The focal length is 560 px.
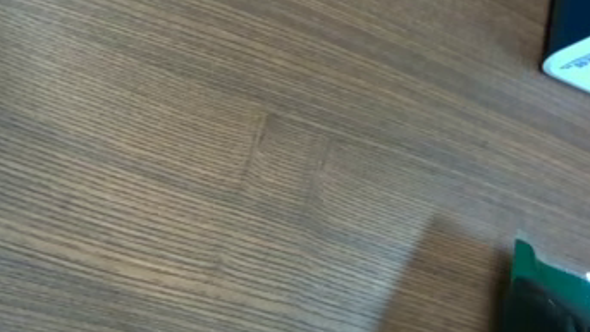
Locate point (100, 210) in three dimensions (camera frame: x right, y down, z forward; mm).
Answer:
(-88, 20, 245)

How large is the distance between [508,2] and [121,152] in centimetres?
25.2

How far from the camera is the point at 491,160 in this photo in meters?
0.340

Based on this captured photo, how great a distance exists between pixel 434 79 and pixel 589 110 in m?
0.116

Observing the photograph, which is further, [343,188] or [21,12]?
[343,188]

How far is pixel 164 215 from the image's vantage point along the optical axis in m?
0.257

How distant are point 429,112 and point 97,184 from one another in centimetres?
18.5

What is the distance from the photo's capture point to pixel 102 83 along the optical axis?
24.8 centimetres

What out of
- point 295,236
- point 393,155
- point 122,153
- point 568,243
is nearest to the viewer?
point 122,153

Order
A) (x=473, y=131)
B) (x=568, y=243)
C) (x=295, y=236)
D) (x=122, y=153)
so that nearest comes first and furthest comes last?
(x=122, y=153)
(x=295, y=236)
(x=473, y=131)
(x=568, y=243)

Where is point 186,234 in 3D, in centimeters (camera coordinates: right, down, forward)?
(-5.1, 3.2, 26.1)

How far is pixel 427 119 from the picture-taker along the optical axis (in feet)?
1.059

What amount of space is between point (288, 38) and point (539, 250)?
19.3 centimetres

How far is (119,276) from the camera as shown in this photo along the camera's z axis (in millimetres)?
247

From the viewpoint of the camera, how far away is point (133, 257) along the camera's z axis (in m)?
0.250

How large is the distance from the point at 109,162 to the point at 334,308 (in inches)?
5.25

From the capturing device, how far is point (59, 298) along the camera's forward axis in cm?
23.5

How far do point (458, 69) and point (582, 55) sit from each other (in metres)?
0.067

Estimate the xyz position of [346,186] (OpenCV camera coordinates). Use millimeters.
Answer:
(25, 10, 299)

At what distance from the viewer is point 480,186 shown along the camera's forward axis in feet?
1.100

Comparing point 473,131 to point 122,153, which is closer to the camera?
point 122,153

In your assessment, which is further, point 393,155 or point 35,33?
point 393,155

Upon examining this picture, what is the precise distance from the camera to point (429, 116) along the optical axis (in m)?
0.324
